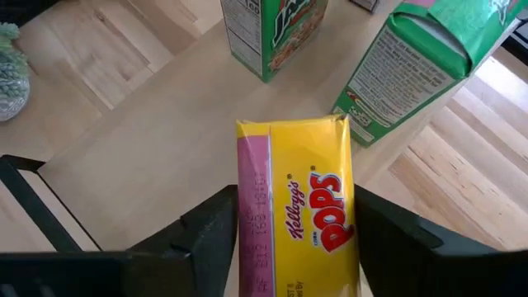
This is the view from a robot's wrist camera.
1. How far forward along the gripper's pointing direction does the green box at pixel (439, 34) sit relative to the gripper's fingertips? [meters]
0.018 metres.
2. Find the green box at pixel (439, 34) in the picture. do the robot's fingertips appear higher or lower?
Lower.
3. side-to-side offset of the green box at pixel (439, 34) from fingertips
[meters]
Right by 0.057 metres.
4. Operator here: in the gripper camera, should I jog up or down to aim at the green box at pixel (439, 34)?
Up.
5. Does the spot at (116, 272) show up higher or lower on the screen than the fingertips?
Lower.
